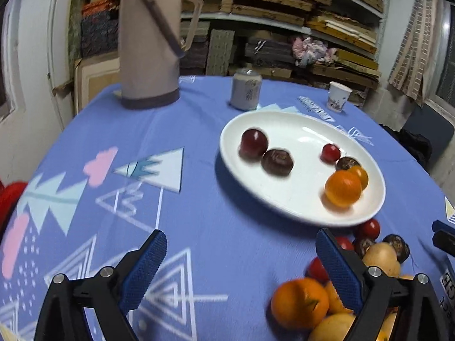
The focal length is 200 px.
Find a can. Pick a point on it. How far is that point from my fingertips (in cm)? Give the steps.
Where the fingertips would meet: pixel (241, 228), depth ≈ 13.1 cm
Can: pixel (246, 93), depth ≈ 39.4 cm
Ahead = object depth - fingertip depth = 39.4 - 13.1 = 26.3 cm
Right of the fingertips ≈ 1.0 cm
Down from the fingertips ≈ -21.6 cm
Straight-line distance = √(ahead² + right² + down²) = √(26.3² + 1.0² + (-21.6)²) = 34.0 cm
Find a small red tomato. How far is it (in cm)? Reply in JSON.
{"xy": [330, 152], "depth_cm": 28.4}
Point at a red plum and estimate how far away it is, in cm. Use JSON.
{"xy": [254, 143], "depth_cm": 25.1}
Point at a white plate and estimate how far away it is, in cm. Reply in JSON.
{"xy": [304, 205], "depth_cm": 22.4}
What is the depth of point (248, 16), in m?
0.989
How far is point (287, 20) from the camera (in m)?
1.024
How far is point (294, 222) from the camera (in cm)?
21.2
